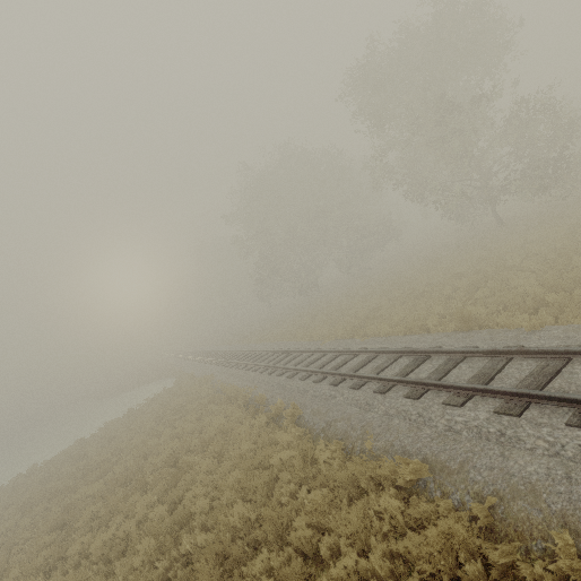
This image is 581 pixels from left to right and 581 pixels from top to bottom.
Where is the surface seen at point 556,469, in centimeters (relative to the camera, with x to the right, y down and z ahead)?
(377, 252, 555)

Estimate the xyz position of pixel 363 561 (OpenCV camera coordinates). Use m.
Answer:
(1.10, 4.12, 5.95)

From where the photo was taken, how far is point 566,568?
448 cm

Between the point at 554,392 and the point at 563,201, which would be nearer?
the point at 554,392

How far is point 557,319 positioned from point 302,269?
2996cm

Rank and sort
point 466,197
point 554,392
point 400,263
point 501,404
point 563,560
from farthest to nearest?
1. point 400,263
2. point 466,197
3. point 501,404
4. point 554,392
5. point 563,560

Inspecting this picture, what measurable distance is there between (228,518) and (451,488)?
4.57 m

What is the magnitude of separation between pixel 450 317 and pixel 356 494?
9381mm

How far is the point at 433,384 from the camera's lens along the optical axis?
29.2 feet

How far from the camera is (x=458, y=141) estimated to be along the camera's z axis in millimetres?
21345

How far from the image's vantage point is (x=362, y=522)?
6517 millimetres

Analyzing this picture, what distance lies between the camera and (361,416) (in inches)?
387

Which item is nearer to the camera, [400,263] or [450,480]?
[450,480]

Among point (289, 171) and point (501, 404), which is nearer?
point (501, 404)

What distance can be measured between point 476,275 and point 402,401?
11292 mm

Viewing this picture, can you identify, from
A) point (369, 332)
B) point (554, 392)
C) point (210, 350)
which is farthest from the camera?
point (210, 350)

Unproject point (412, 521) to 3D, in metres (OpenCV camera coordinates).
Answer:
(1.95, 3.73, 6.29)

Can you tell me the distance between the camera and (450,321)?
14362 mm

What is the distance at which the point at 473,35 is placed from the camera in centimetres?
2241

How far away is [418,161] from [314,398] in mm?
24338
